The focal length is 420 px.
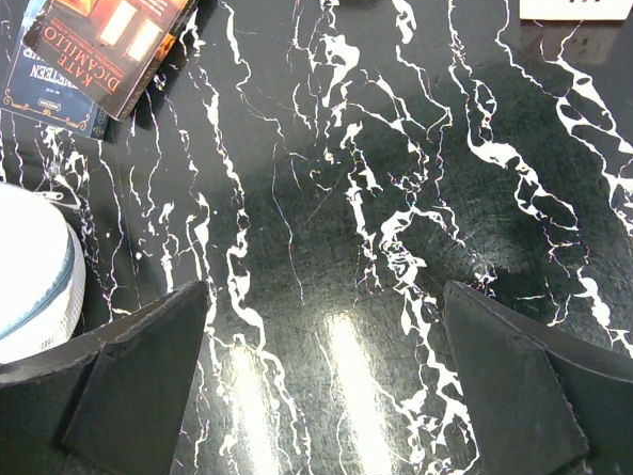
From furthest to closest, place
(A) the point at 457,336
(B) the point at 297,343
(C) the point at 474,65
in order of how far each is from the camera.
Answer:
(B) the point at 297,343 > (C) the point at 474,65 > (A) the point at 457,336

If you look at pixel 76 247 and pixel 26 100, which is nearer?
pixel 76 247

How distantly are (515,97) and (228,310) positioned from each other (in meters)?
0.267

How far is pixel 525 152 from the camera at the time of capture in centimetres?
26.0

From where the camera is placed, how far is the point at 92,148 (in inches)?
17.39

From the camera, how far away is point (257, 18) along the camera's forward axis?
14.09 inches

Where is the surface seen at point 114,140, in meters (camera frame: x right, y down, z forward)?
(-0.205, -0.099, 0.427)

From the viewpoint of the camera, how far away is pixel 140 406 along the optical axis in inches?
3.87

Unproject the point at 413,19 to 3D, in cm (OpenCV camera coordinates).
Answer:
(7.0, -15.7, 29.7)

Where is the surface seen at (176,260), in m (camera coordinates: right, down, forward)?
(-0.126, 0.021, 0.381)

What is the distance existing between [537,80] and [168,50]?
0.324 m

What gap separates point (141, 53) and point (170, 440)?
373 millimetres

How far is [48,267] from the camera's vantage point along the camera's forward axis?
370 mm

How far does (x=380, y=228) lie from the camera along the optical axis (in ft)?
0.981

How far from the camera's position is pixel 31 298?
0.357m

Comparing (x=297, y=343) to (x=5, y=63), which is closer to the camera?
(x=297, y=343)

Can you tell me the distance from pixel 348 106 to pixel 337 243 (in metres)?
0.105

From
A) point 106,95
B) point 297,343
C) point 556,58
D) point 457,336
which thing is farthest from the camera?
point 106,95

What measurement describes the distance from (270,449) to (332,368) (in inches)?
3.42

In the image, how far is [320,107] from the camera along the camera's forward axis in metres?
0.326

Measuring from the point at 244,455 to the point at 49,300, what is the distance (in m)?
0.215

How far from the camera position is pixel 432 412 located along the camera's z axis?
276mm

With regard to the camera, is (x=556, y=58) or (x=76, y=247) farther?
(x=76, y=247)
